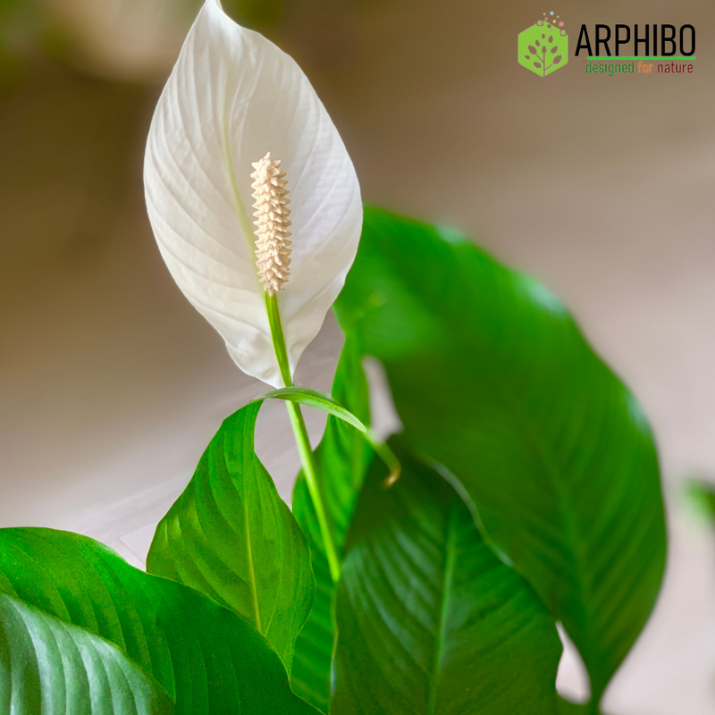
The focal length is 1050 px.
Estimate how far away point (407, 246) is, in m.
0.321
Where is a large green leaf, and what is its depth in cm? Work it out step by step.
Position in the image: (517, 424)
Endpoints: (374, 209), (643, 624)
Span in pixels = √((643 - 374)² + (624 - 209)²) = 495 px
Physical span ≈ 14.8 cm
Depth = focal length · physical span / span in pixels = 1050 · 14.8 / 495 = 31.4 cm
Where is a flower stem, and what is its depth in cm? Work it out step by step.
Position in the image: (300, 435)
Endpoints: (268, 296), (335, 580)
Span in pixels = √((335 - 268)² + (580 - 296)²) = 292 px
Physical span ≈ 8.6 cm
Depth = focal length · physical span / span in pixels = 1050 · 8.6 / 292 = 30.9 cm
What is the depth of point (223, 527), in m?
0.293
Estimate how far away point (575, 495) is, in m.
0.314
